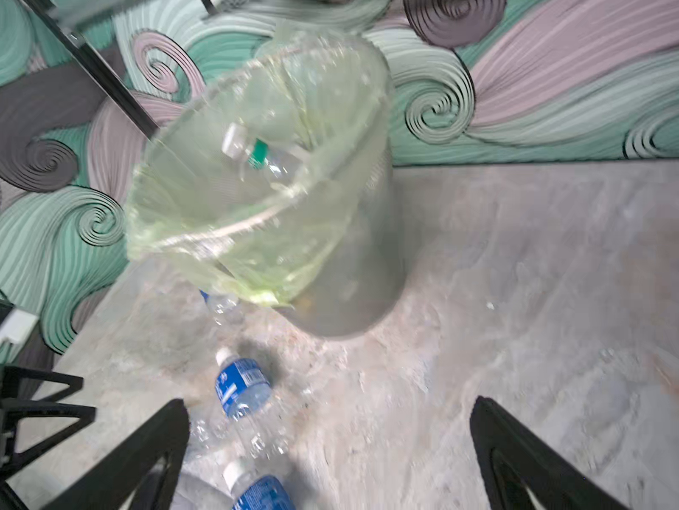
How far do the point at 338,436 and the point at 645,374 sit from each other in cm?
33.7

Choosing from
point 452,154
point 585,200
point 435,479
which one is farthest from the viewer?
point 452,154

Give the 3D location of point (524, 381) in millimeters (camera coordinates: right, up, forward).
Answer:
(210, -135, 340)

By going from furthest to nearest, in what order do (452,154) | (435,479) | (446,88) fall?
(452,154) → (446,88) → (435,479)

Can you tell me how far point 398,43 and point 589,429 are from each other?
514 millimetres

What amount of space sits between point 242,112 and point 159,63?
1.375 feet

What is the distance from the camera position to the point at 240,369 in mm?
387

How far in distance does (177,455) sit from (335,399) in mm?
327

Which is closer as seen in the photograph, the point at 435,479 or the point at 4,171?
the point at 435,479

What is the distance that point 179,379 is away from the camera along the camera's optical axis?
479mm

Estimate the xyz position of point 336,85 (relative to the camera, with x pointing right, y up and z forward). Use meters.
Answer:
(-0.004, 0.180, 0.323)

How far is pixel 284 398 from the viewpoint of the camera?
410mm

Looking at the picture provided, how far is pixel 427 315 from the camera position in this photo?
412 mm

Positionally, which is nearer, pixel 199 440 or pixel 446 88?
pixel 199 440

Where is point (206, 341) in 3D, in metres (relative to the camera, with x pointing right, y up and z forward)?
(-0.239, -0.144, 0.504)

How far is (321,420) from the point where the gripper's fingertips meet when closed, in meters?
0.33

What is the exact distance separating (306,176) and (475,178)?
0.42 metres

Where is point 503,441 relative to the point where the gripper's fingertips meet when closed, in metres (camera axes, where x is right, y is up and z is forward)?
(0.049, 0.002, -0.015)

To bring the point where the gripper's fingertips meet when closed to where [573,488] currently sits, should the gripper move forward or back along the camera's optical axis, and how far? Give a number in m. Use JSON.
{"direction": "back", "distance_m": 0.032}

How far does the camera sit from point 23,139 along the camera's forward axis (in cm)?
54.5

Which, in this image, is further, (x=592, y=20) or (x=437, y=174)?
(x=437, y=174)

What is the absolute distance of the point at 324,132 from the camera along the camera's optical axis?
0.37 m

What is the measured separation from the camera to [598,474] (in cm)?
28.5

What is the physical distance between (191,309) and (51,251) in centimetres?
36.1

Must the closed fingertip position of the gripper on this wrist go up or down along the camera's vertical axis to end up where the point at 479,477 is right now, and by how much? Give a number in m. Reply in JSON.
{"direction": "down", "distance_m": 0.166}

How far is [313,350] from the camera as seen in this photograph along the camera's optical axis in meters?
0.43

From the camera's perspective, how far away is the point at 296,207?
0.19 metres
